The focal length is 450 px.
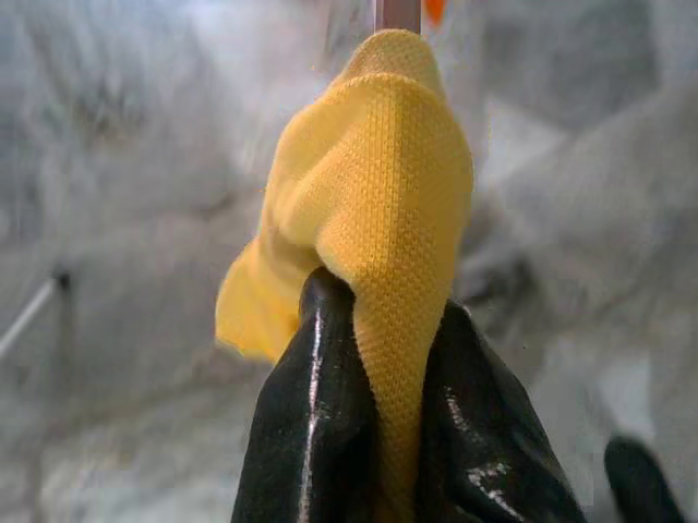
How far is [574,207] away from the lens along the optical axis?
734 mm

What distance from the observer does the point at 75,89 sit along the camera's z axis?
878 millimetres

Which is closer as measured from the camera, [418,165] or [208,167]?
[418,165]

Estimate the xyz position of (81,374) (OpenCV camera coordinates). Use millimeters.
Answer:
(-452, 190, 730)

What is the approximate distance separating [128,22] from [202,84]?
0.250 m

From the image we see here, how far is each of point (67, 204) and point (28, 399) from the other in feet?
1.137

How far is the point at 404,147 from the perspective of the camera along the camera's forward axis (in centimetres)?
6.4

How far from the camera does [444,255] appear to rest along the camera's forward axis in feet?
0.211

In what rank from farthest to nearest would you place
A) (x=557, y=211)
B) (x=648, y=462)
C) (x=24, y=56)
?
(x=24, y=56)
(x=557, y=211)
(x=648, y=462)

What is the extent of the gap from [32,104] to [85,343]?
1.682ft

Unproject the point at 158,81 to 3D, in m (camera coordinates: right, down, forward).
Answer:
(-0.383, -0.359, 0.868)

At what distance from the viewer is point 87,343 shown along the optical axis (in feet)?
2.439

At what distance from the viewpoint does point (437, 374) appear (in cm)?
6.0

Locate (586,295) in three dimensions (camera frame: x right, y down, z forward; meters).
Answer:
(0.368, 0.055, 0.682)

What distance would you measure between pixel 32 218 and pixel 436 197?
960mm

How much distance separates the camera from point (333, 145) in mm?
77

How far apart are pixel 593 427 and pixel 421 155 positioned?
2.299 feet

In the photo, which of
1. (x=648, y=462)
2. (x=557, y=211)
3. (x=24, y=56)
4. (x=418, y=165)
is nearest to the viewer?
(x=418, y=165)

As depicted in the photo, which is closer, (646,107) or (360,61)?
(360,61)

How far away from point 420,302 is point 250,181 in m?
0.768

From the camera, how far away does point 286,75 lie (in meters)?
0.845

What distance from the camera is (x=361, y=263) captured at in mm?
63

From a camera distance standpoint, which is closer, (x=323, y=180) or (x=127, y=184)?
(x=323, y=180)
